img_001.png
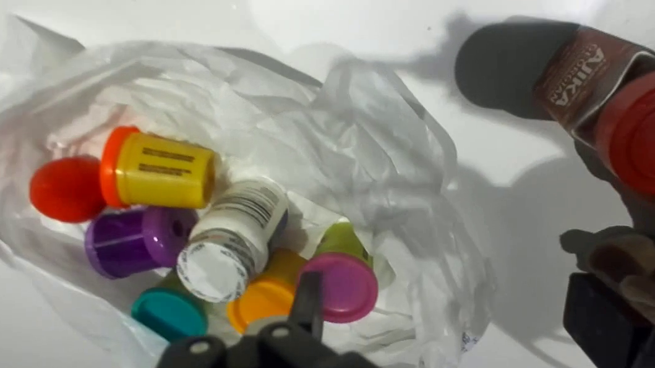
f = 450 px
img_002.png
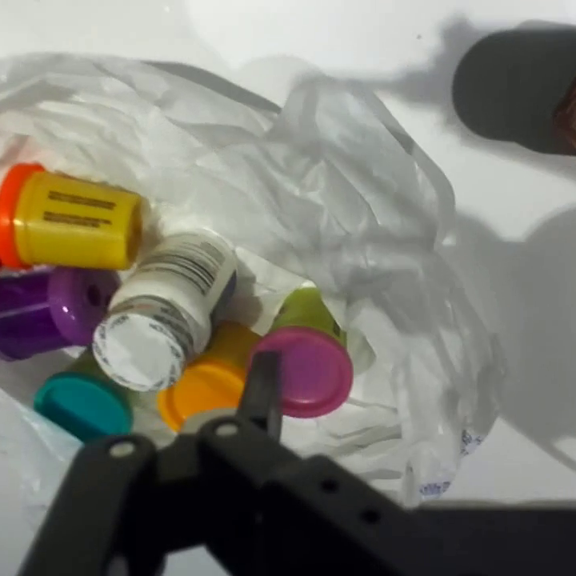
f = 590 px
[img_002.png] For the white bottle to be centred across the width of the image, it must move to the right.
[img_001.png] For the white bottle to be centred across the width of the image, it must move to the right.
